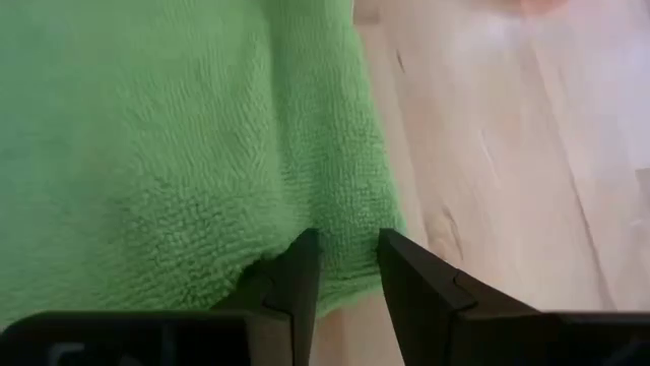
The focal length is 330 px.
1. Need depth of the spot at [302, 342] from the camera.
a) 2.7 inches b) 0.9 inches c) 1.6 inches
a) 2.7 inches
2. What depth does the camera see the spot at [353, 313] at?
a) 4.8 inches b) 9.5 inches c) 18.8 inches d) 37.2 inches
a) 4.8 inches
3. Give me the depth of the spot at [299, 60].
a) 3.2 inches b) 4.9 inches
b) 4.9 inches
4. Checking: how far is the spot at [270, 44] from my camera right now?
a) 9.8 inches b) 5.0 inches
b) 5.0 inches
